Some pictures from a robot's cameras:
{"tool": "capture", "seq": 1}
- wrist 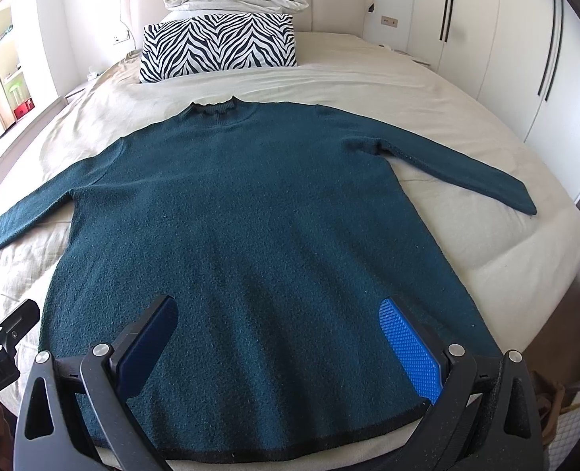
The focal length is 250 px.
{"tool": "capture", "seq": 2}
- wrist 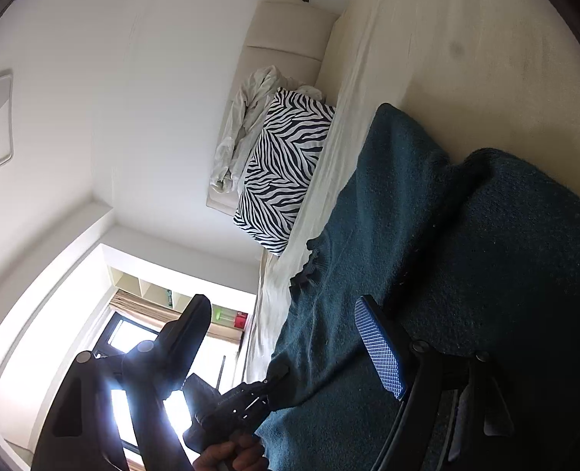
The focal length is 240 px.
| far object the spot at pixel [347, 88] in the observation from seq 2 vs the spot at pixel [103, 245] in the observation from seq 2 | the spot at pixel [103, 245] in the observation from seq 2 |
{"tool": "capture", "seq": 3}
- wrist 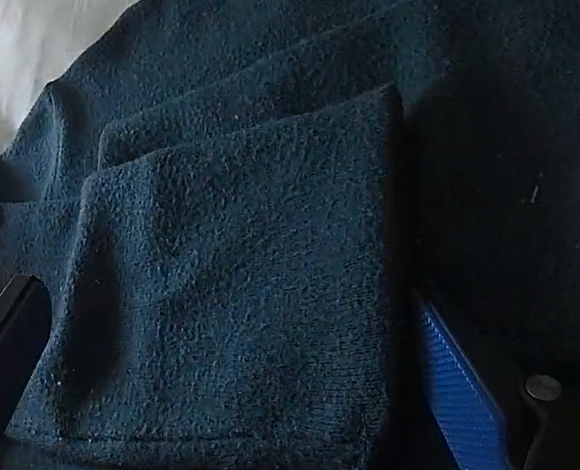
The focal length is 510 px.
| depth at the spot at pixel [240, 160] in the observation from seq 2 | 42 inches |
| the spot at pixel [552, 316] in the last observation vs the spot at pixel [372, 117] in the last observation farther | the spot at pixel [372, 117] in the last observation |
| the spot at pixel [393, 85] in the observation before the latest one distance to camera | 9 inches |
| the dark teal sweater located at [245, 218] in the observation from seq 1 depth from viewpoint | 13 inches |
